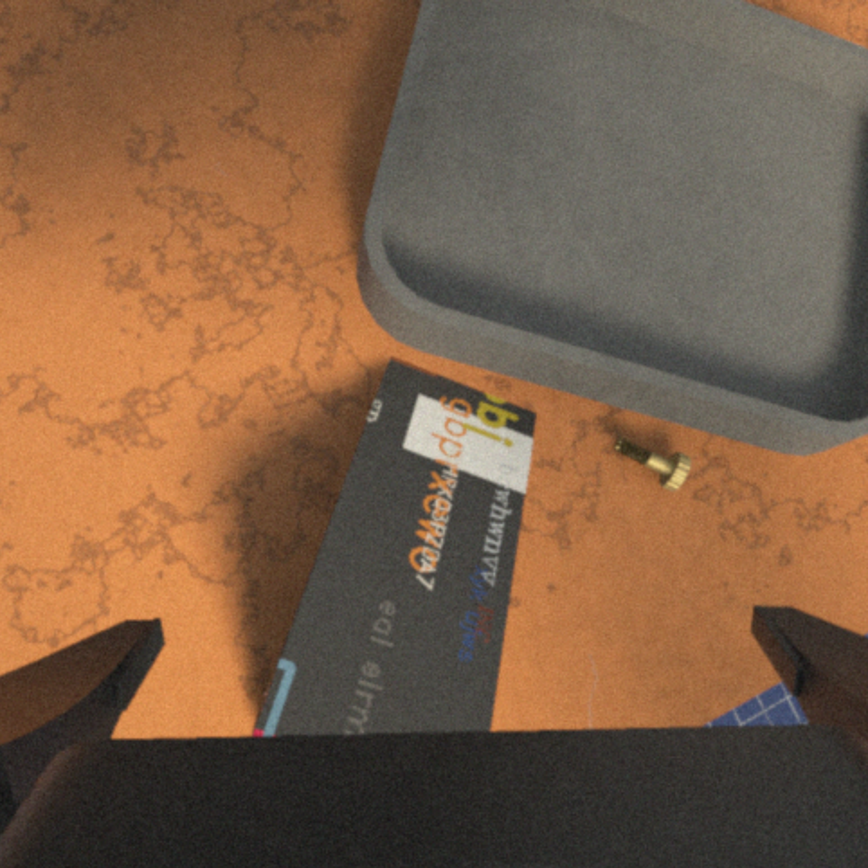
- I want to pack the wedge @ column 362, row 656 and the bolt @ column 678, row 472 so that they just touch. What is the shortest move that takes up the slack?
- approximately 25 millimeters
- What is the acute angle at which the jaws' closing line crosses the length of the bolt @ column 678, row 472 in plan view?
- approximately 24 degrees
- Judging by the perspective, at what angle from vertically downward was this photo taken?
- approximately 20 degrees
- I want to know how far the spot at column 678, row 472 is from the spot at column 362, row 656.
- approximately 118 millimeters
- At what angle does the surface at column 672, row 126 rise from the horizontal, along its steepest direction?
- approximately 0 degrees
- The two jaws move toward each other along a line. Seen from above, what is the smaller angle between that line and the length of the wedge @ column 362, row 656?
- approximately 71 degrees
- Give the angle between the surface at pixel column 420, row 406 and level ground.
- approximately 28 degrees
